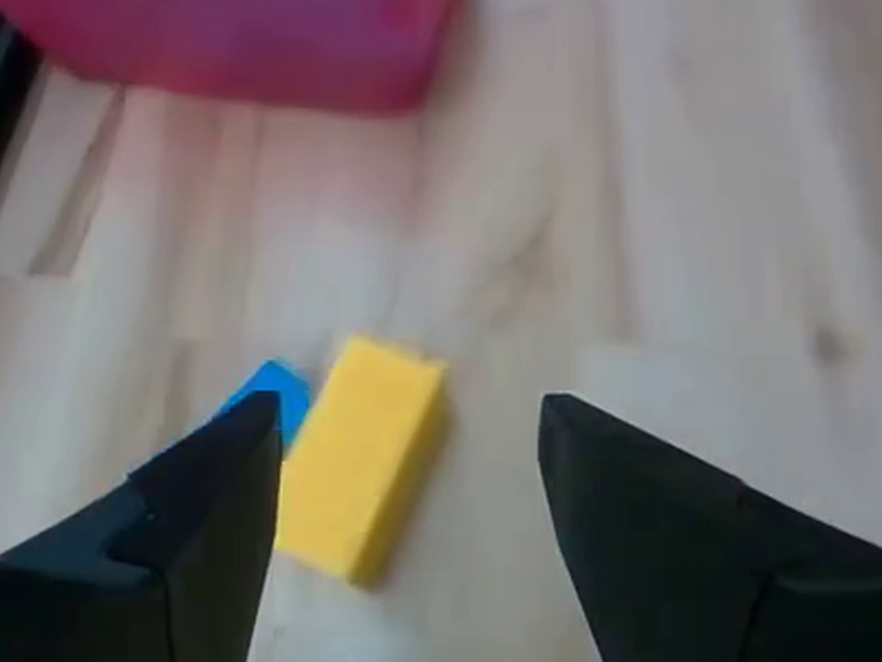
Question: Relative to my fingertips, how far to the side is the yellow block at pixel [364, 455]?
Answer: From here, 0.6 centimeters to the left.

Question: From the fingertips, how far forward (along the gripper axis) is the yellow block at pixel [364, 455]?
Answer: About 6.8 centimeters along the axis.

